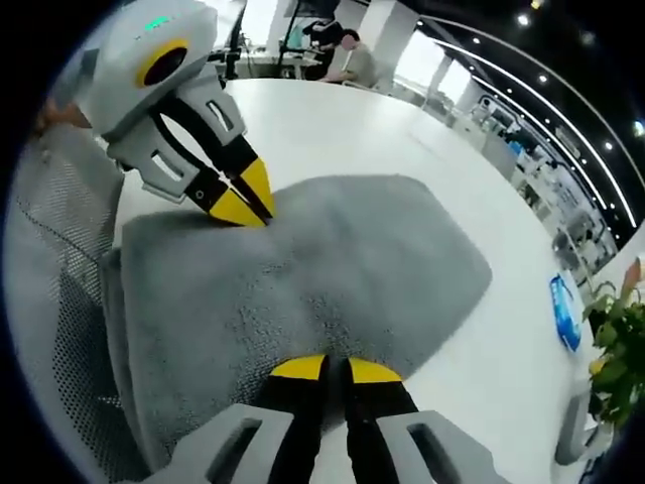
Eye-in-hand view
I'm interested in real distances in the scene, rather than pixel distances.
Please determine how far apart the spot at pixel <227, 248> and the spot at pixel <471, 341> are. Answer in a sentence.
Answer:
From the spot at pixel <227, 248> to the spot at pixel <471, 341> it is 22.4 cm.
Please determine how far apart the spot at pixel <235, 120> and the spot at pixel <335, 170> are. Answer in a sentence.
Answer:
From the spot at pixel <235, 120> to the spot at pixel <335, 170> it is 14.5 cm.
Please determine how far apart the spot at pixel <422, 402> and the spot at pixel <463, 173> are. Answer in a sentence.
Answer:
From the spot at pixel <422, 402> to the spot at pixel <463, 173> it is 49.5 cm.
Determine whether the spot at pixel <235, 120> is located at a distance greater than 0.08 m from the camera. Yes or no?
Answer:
Yes.
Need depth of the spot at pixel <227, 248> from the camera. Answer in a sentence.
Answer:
In this image, the depth of the spot at pixel <227, 248> is roughly 14.0 cm.
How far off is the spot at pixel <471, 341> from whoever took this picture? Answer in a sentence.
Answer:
The estimated depth of the spot at pixel <471, 341> from the camera is 15.6 cm.
